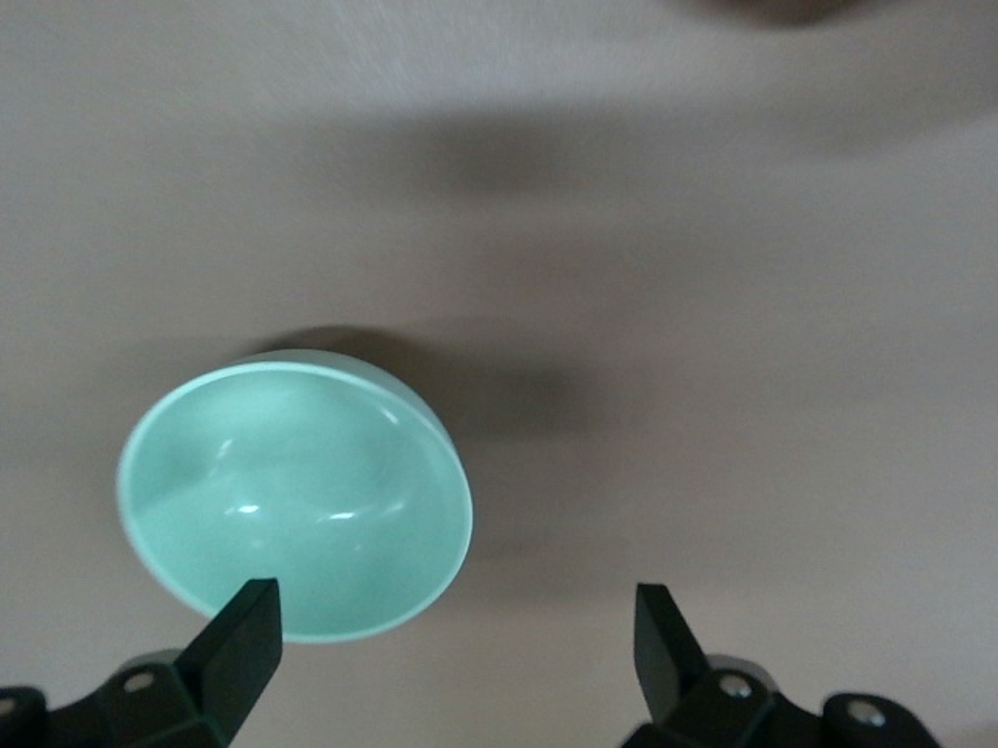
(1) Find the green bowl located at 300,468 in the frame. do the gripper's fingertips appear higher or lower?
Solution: Lower
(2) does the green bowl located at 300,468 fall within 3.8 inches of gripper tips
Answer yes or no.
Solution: No
